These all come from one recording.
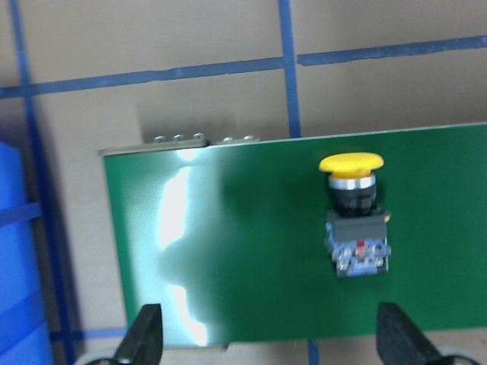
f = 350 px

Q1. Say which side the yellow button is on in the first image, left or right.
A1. Right.

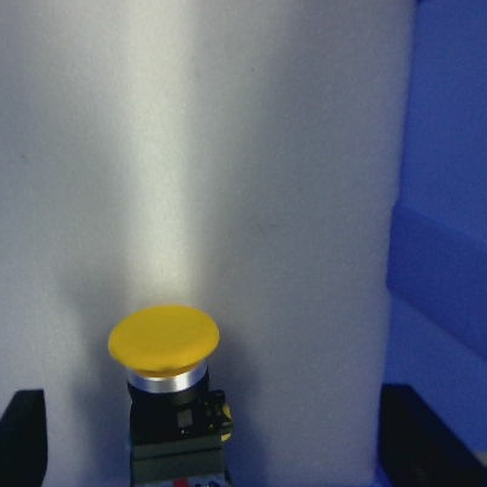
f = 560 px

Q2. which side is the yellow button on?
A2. Left.

